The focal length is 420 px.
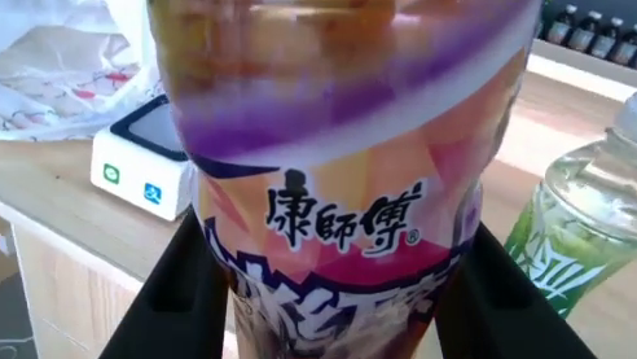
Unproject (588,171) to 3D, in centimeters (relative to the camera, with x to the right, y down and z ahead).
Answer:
(13.8, -0.4, 22.9)

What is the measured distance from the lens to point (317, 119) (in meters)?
0.060

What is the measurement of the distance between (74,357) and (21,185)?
0.650ft

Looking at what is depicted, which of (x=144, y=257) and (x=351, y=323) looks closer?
(x=351, y=323)

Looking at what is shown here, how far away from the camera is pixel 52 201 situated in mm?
372

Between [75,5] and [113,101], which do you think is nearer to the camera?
[113,101]

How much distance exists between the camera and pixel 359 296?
0.080 meters

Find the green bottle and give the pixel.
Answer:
(587, 219)

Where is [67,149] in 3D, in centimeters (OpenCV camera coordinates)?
(-26.4, -3.1, 43.7)

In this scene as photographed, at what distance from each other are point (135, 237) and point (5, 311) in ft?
4.141

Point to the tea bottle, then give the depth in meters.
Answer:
(348, 187), 0.066 meters

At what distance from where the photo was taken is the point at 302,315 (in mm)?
82

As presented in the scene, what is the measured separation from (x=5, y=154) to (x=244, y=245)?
444mm

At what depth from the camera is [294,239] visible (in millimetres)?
72

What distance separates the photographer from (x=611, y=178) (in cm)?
22.8

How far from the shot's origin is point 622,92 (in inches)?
20.00

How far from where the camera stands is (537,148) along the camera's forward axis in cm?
64.3

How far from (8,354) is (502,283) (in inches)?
59.44

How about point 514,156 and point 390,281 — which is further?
point 514,156
